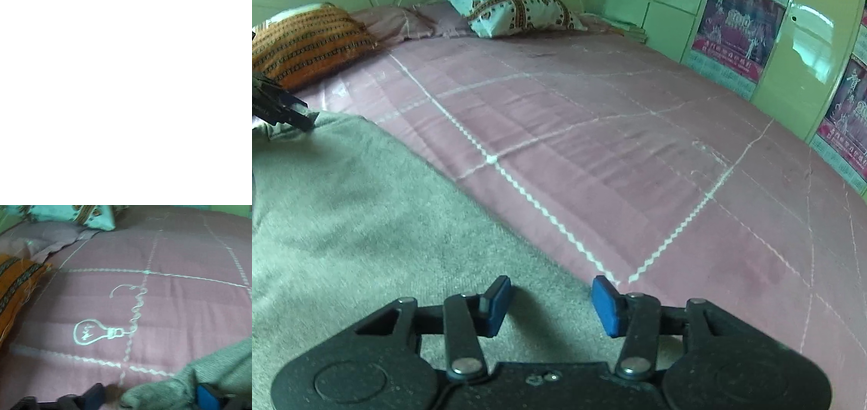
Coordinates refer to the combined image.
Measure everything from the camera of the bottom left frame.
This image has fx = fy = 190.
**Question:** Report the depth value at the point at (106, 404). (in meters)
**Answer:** 0.126

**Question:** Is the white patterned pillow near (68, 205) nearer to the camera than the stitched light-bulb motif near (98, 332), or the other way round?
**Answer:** stitched light-bulb motif

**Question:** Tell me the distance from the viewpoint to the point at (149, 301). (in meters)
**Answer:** 0.212

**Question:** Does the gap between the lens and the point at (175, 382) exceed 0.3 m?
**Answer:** nope

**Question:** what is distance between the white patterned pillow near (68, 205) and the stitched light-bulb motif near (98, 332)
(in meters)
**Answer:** 0.422

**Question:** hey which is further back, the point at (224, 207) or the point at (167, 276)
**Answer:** point at (224, 207)

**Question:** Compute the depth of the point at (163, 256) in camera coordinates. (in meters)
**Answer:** 0.303

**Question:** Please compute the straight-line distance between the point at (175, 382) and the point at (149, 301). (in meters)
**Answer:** 0.111

